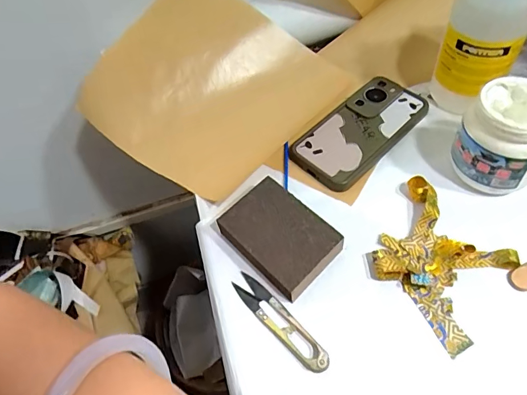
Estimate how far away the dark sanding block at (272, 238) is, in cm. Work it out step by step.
Edges: (238, 199), (319, 274)
Physical size ≈ 10.1 cm
Apparent size = √((319 - 238)² + (274 - 199)²) = 110 px
Focal length ≈ 420 px
Distance from the camera = focal length · physical size / apparent size = 420 · 10.1 / 110 = 38.6 cm
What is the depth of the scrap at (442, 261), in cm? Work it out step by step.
Edges: (408, 180), (518, 266)
Physical size ≈ 12.2 cm
Apparent size = √((518 - 408)² + (266 - 180)²) = 140 px
Distance from the camera = focal length · physical size / apparent size = 420 · 12.2 / 140 = 36.6 cm
